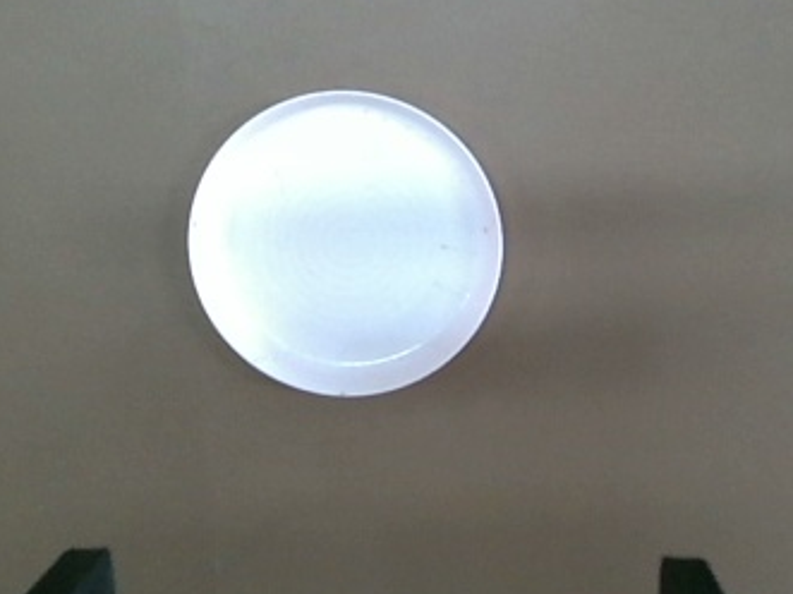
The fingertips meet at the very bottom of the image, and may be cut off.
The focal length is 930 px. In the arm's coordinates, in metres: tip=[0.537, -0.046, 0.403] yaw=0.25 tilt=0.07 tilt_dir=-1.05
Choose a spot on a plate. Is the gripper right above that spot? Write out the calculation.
Plate: pixel (346, 231)
Going straight down, the gripper lands at: (418, 218)
Gap right in the picture ≈ -0.044 m
Gap up in the picture ≈ -0.007 m
Picture right, in the arm's axes = (cos(yaw), sin(yaw)) = (cos(0.25), sin(0.25)) = (0.969, 0.247)
Picture up, in the arm's axes = (-sin(yaw), cos(yaw)) = (-0.247, 0.969)
Move = gap right × picture right + gap up × picture up = -0.044 × (0.969, 0.247) + (-0.007) × (-0.247, 0.969) = (-0.041, -0.018) m
New position = tip + move = (0.537, -0.046) + (-0.041, -0.018) = (0.496, -0.064) m
Length of the move = √((-0.041)² + (-0.018)²) = 0.045 m
Lined up (within 0.02 m)? 0.045 ≥ 0.02, so no
